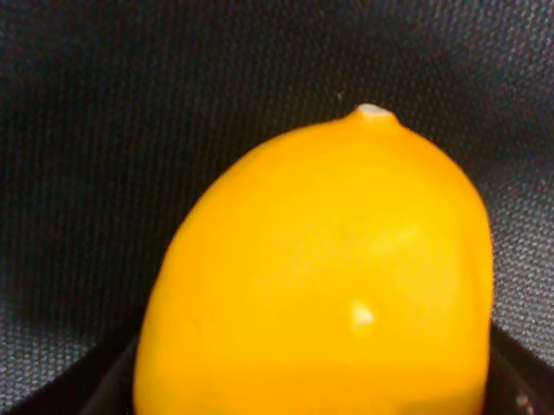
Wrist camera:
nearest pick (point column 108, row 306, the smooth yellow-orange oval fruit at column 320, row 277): the smooth yellow-orange oval fruit at column 320, row 277
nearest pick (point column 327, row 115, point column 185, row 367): point column 185, row 367
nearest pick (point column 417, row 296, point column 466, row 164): point column 417, row 296
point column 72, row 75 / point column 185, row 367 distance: 6.5 cm
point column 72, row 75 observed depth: 10.6 cm
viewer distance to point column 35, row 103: 10.7 cm
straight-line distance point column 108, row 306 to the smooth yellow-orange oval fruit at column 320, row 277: 6.8 cm
